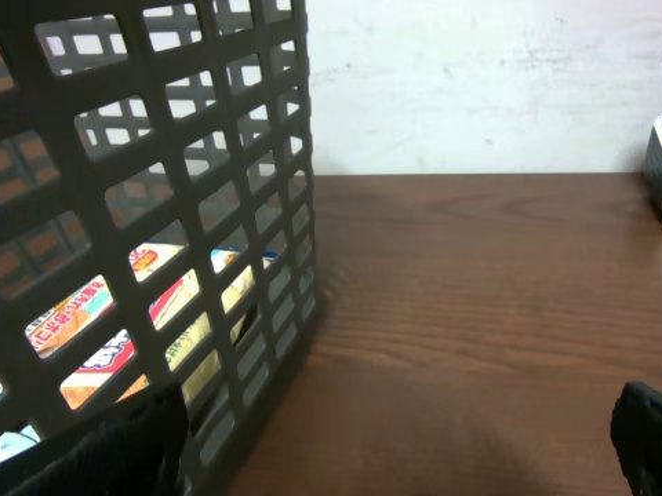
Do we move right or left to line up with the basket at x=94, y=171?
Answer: Left.
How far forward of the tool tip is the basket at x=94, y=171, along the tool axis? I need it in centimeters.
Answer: Approximately 4.8 cm.
